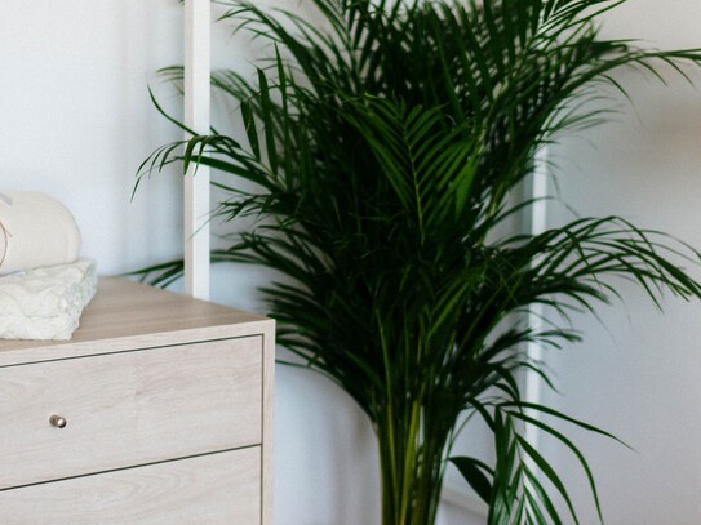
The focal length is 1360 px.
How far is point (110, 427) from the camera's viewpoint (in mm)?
1841

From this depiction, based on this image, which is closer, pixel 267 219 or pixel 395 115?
pixel 395 115

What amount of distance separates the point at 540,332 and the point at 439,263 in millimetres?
426

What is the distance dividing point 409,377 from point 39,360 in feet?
2.47

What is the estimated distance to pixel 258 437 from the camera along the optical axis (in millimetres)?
1997

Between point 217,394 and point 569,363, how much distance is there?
910 millimetres

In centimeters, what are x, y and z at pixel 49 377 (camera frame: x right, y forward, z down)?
(-39, 177, 15)

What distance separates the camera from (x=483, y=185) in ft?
7.53

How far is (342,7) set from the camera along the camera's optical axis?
244 centimetres

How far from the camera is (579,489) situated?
103 inches

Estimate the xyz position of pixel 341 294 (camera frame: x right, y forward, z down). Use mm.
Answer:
(-15, 2312, 55)

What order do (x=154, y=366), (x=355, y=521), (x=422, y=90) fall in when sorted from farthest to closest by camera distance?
(x=355, y=521) → (x=422, y=90) → (x=154, y=366)

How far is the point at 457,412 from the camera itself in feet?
7.76

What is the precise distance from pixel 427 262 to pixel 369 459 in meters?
0.71

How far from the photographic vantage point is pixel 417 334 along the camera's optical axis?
2291 millimetres

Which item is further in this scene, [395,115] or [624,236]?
[624,236]

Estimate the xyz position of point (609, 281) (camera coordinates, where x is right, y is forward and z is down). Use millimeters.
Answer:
(484, 2519, 36)

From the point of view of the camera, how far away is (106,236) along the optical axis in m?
2.38

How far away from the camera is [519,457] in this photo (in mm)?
2147

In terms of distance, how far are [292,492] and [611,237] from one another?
2.60 feet

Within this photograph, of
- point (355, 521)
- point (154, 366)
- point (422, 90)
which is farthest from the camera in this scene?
point (355, 521)

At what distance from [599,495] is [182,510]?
0.97m

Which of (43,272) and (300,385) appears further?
(300,385)
